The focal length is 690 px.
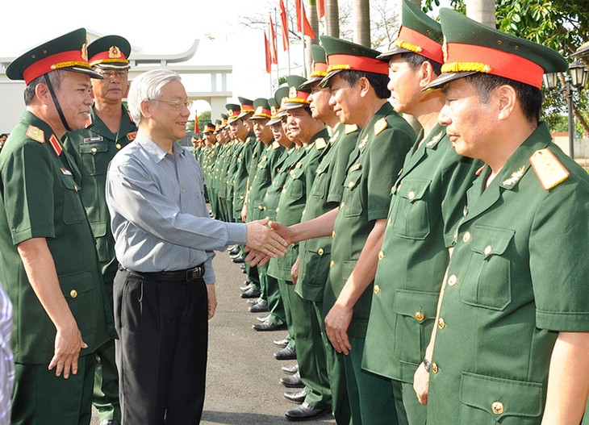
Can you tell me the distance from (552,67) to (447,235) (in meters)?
0.73

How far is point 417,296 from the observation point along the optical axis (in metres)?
2.79

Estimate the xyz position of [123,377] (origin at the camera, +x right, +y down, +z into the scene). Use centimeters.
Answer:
(-85, 82, 342)

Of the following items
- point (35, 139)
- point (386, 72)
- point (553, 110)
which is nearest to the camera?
point (35, 139)

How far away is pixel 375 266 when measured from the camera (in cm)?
334

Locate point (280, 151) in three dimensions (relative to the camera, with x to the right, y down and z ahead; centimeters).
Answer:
(-17, -73, 820)

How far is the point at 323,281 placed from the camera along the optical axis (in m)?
4.19

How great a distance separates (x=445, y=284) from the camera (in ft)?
7.55

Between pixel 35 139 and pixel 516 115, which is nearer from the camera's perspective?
pixel 516 115

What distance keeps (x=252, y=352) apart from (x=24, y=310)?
358 cm

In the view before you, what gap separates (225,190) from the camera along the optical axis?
13500 mm

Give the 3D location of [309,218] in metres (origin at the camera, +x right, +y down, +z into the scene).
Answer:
(0.09, 0.04, 4.35)

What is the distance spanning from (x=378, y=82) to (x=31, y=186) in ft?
6.29

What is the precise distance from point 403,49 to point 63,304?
6.29 ft

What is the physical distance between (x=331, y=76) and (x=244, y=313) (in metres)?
4.82

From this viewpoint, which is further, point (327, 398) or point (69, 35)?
point (327, 398)

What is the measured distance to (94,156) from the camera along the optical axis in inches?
183

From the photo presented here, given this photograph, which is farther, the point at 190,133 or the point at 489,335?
the point at 190,133

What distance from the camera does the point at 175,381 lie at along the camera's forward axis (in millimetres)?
3479

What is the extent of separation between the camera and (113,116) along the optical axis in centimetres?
489

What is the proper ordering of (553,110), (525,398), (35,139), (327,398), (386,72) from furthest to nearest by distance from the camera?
(553,110)
(327,398)
(386,72)
(35,139)
(525,398)

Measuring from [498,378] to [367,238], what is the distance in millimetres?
1524

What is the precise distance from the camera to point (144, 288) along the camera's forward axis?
3326mm
